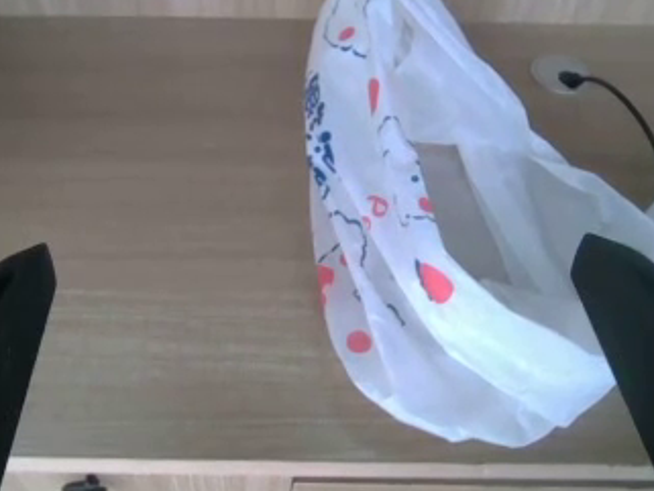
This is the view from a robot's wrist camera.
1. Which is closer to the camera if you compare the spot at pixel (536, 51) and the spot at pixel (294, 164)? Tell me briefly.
The spot at pixel (294, 164) is the nearer one.
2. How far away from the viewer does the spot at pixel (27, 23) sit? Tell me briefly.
Estimated at 0.610 m.
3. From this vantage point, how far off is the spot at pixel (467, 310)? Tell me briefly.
0.362 m or so.
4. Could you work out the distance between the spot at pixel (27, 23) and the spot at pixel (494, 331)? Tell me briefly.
The distance is about 0.503 m.
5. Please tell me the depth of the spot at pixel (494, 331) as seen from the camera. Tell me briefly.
Maybe 0.359 m.
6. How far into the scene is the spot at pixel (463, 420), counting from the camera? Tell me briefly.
Roughly 0.379 m from the viewpoint.
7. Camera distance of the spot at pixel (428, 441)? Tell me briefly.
0.406 m.
